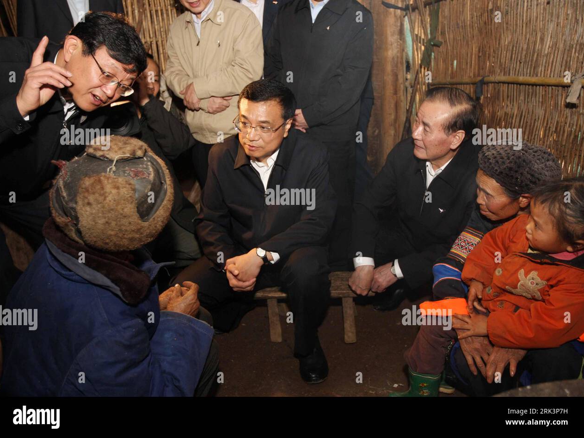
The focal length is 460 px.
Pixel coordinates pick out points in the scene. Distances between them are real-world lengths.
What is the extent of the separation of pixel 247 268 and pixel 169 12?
2702 millimetres

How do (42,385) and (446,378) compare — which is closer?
(42,385)

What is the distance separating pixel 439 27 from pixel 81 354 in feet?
13.0

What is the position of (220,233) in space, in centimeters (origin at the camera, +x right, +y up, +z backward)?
(-50, -10, -322)

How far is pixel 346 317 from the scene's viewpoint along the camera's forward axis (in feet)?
10.8

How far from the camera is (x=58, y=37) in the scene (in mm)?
3291

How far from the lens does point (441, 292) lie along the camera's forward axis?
2.55m

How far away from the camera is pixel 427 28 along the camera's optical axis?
14.0ft

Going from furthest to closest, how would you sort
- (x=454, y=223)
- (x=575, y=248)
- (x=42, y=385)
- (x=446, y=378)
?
(x=454, y=223) > (x=446, y=378) > (x=575, y=248) > (x=42, y=385)

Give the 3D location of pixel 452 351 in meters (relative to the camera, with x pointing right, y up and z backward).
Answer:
(0.85, -0.70, -2.43)

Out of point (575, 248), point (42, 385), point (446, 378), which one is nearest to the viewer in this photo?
point (42, 385)

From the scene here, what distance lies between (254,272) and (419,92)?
2677 millimetres

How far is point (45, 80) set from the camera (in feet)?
7.60

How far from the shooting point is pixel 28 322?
5.23 feet

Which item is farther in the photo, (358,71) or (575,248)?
(358,71)

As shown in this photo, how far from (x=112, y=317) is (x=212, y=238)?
5.25 feet

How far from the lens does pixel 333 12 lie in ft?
11.9

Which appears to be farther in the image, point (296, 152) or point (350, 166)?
point (350, 166)

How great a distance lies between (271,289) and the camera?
129 inches

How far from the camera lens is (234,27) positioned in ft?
11.5

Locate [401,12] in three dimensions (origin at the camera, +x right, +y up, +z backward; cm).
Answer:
(105, 198, -442)

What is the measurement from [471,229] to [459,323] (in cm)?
60

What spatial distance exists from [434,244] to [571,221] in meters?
1.30
